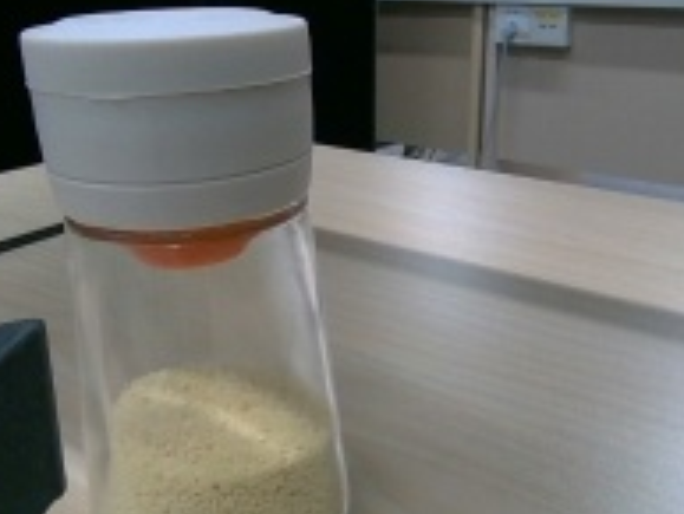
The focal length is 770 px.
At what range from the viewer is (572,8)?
1674mm

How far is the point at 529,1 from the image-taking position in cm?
171.0

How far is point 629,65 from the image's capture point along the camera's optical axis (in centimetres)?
163.1

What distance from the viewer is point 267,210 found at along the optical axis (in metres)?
0.143

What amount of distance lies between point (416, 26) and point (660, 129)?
2.169 ft

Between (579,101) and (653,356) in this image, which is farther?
(579,101)

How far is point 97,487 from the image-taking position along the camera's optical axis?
6.91 inches

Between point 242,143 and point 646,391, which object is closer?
point 242,143

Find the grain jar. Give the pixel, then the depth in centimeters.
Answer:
[200, 345], 15.1 centimeters

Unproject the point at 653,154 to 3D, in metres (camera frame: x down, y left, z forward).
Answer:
(-0.220, -0.670, 1.650)

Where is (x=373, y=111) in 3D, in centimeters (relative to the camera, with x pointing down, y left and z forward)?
(-38.3, -8.6, 206.4)

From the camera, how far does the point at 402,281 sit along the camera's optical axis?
0.376 m

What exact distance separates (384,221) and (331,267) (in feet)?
0.249

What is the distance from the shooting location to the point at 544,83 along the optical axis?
176.8cm

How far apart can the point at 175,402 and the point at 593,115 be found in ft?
5.586

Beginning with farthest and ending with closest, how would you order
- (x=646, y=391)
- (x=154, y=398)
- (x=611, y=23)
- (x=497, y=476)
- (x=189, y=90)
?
(x=611, y=23) > (x=646, y=391) > (x=497, y=476) > (x=154, y=398) > (x=189, y=90)

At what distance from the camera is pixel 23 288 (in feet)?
1.253

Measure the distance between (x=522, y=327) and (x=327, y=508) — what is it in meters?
0.171
